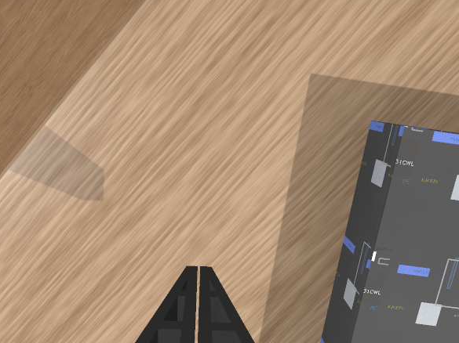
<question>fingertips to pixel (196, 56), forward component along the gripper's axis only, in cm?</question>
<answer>Something like 3.5 cm.</answer>
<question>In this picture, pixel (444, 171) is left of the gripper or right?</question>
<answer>Going by the photo, right.</answer>
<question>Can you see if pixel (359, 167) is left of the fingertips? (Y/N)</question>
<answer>N.</answer>
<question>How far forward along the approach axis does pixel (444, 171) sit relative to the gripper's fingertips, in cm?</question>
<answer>1.1 cm in the pointing direction.</answer>
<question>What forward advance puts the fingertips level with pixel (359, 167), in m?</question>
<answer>Pixel (359, 167) is 0.037 m ahead.</answer>
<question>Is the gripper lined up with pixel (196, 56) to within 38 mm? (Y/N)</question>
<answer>N.</answer>
